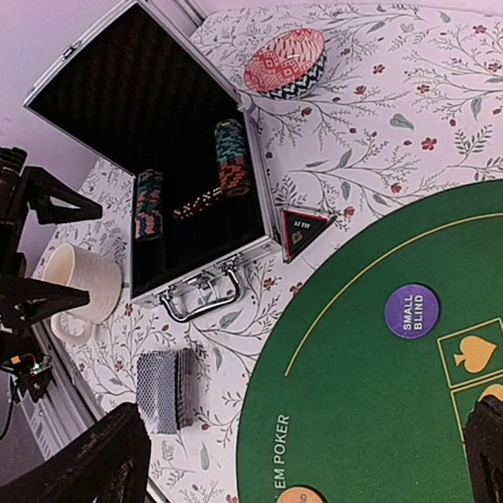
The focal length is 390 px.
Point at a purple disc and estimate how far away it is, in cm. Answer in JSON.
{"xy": [411, 305], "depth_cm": 31.4}
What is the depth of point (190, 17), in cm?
78.2
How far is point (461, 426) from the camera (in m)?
0.257
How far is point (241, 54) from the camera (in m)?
0.615
